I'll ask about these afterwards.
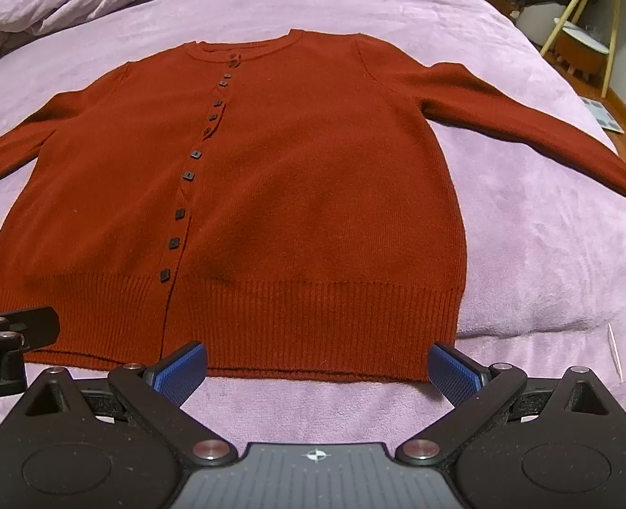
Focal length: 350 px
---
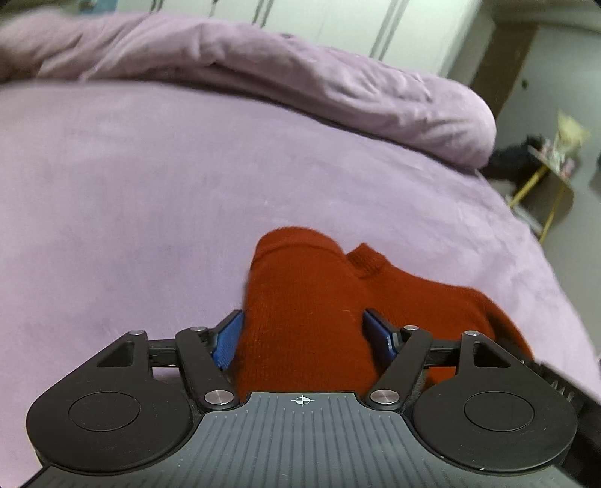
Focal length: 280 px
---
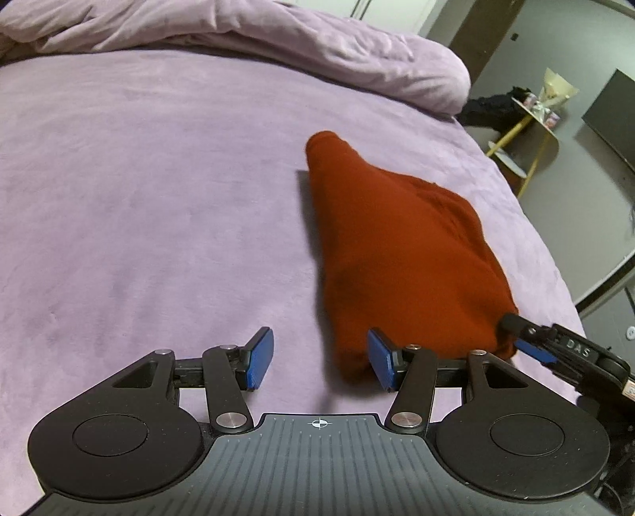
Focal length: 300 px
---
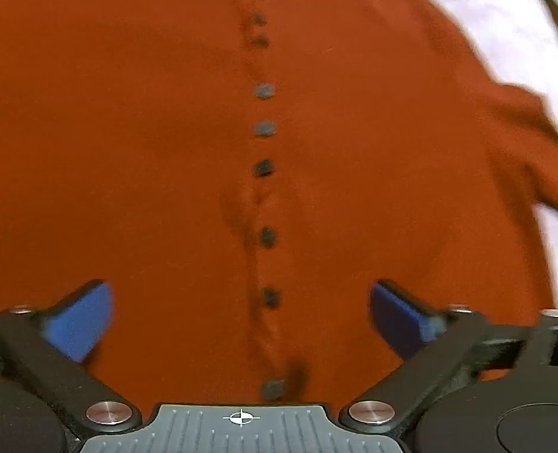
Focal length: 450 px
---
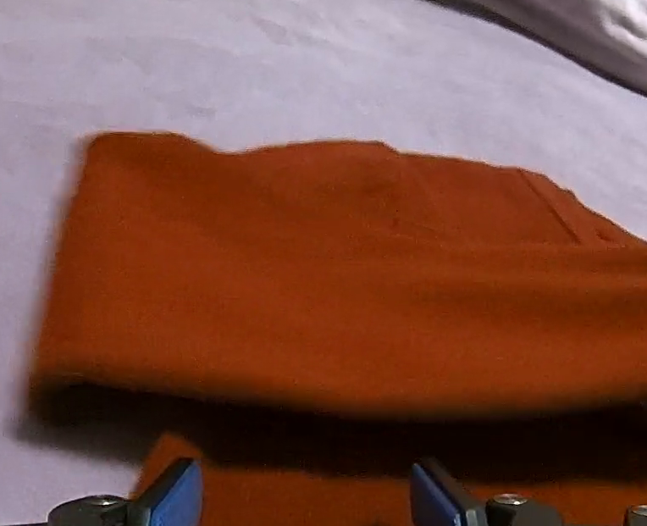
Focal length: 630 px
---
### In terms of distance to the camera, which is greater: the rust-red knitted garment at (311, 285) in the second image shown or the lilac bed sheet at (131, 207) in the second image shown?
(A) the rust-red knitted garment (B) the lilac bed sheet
(B) the lilac bed sheet

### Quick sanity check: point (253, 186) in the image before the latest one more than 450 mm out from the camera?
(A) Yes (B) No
(B) No

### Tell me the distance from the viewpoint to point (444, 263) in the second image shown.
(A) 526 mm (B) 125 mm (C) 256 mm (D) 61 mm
(C) 256 mm

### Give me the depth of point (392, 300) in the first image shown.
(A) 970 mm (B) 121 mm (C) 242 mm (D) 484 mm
(C) 242 mm

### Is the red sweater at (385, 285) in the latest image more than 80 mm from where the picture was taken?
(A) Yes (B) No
(A) Yes

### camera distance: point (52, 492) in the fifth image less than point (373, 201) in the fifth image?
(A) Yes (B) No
(A) Yes

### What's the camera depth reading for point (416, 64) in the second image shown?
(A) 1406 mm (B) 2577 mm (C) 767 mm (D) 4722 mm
(A) 1406 mm

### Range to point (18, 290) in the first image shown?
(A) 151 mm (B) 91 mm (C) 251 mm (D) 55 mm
(C) 251 mm

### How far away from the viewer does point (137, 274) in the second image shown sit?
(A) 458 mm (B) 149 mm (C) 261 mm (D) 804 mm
(B) 149 mm

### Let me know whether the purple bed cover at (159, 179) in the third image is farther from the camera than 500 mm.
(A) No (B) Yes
(A) No

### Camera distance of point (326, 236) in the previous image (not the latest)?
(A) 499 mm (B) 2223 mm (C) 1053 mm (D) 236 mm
(D) 236 mm

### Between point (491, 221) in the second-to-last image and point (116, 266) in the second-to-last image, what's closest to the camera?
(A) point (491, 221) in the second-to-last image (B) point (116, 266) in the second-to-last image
(B) point (116, 266) in the second-to-last image

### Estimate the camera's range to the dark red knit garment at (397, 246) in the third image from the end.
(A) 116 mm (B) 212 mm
(B) 212 mm

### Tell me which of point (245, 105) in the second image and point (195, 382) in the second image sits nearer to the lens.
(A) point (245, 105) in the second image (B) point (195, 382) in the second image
(B) point (195, 382) in the second image

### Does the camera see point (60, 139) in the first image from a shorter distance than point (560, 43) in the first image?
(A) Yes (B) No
(A) Yes

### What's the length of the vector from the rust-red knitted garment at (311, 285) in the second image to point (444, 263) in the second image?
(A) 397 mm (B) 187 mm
(B) 187 mm

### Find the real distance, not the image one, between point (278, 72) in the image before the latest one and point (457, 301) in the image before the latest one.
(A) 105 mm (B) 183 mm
(B) 183 mm

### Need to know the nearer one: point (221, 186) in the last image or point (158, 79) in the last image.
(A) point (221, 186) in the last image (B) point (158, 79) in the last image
(A) point (221, 186) in the last image

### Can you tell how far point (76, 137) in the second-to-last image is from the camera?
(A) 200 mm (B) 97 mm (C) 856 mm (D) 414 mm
(A) 200 mm

